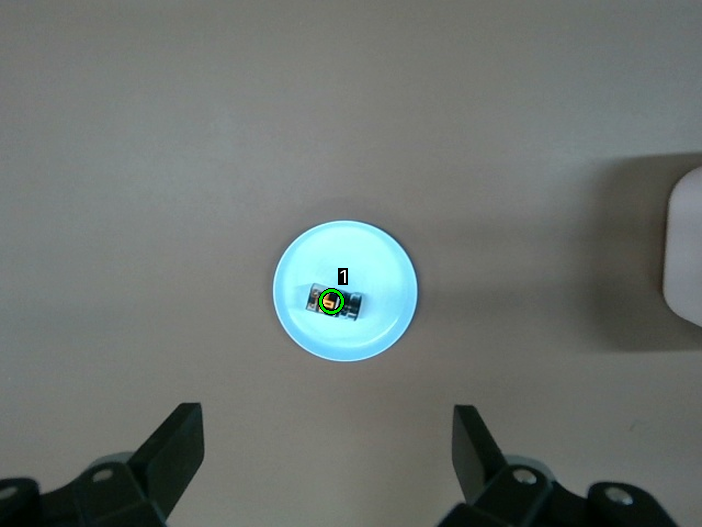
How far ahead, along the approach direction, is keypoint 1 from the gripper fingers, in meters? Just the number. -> 0.368
